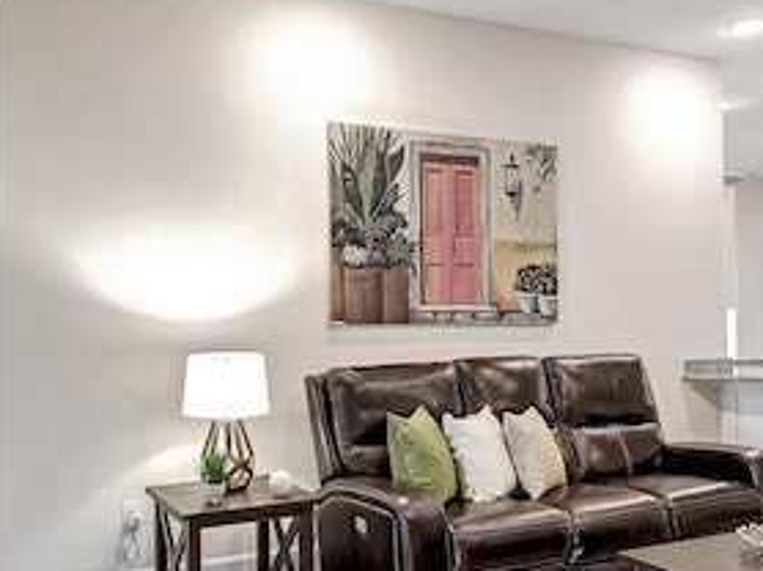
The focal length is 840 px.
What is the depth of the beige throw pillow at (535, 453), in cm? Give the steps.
Endpoints: (510, 412), (539, 500)
Physical size ≈ 41.0 cm
Size in the image = sqrt((539 - 510)^2 + (500 - 412)^2) = 93 px
Distance = focal length * physical size / size in the image = 840 * 41.0 / 93 = 370.3 cm
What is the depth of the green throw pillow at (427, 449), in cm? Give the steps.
Endpoints: (421, 406), (439, 502)
Physical size ≈ 40.6 cm
Size in the image = sqrt((439 - 421)^2 + (502 - 406)^2) = 98 px
Distance = focal length * physical size / size in the image = 840 * 40.6 / 98 = 348.0 cm
